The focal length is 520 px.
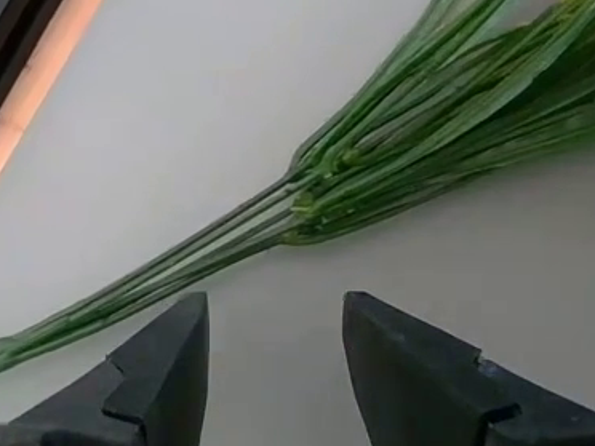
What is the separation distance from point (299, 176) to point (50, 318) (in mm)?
71

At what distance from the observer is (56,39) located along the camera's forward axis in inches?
5.35

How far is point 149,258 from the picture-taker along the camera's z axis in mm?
127

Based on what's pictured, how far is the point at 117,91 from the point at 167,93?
0.013 meters

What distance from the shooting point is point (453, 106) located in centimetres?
12.5

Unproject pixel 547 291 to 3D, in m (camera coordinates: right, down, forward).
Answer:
(0.061, 0.017, 0.136)

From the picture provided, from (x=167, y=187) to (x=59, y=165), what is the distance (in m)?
0.029

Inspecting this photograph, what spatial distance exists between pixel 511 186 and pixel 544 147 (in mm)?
12

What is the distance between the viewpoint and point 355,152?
0.122 meters

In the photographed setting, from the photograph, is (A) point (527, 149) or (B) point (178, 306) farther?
(A) point (527, 149)

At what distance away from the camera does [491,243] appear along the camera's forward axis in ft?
0.445

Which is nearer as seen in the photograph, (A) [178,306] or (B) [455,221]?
(A) [178,306]

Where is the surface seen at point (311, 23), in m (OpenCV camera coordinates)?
(0.003, -0.055, 0.146)

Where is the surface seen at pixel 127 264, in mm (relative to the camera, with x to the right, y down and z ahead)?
(-43, 10, 126)

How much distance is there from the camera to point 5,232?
124mm

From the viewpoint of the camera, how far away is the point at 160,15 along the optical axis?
13.9cm

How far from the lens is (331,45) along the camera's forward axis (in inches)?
5.73

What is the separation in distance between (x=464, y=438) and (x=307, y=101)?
0.098 m

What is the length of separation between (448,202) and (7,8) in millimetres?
124

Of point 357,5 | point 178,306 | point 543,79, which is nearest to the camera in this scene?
point 178,306

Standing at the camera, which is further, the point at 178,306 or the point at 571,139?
the point at 571,139

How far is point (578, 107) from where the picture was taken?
13.0 centimetres

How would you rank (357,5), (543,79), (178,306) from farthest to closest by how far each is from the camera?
(357,5), (543,79), (178,306)
